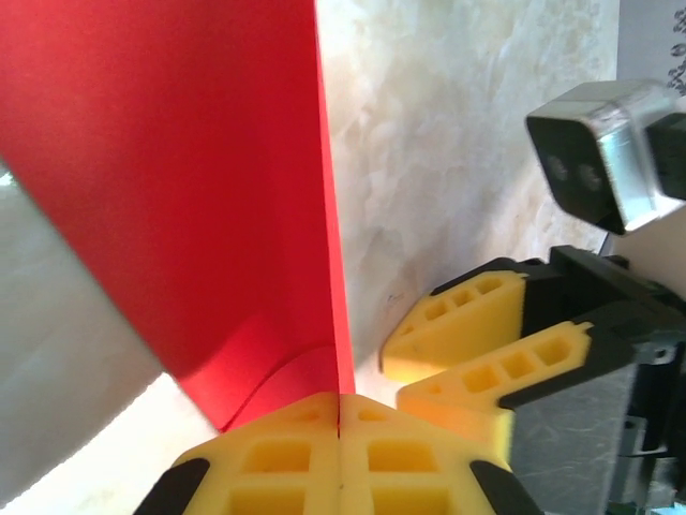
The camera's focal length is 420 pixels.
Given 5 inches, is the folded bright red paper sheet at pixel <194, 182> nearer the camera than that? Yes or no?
Yes.
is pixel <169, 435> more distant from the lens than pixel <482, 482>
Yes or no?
Yes.
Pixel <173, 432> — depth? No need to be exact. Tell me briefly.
The depth is 4 inches.
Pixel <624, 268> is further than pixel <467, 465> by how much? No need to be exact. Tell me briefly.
I'd say 3 inches.
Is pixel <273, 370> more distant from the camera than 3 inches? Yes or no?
Yes.
